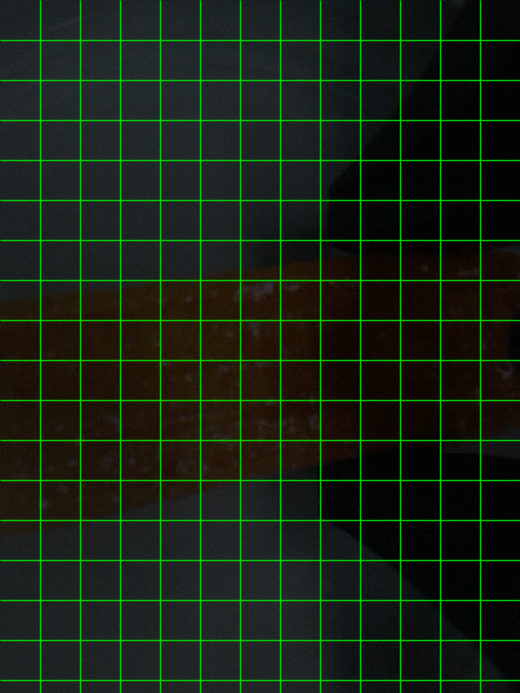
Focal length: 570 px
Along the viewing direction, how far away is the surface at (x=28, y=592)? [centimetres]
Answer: 12.1 centimeters
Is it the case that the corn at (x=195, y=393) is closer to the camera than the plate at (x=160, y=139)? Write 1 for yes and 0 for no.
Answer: 1
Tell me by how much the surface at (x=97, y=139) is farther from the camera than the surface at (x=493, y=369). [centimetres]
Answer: 3.3 centimeters
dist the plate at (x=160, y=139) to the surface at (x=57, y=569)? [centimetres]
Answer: 10.3 centimeters
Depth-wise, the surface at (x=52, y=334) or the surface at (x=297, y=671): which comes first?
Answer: the surface at (x=52, y=334)
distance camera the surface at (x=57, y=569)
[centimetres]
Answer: 12.3 centimeters
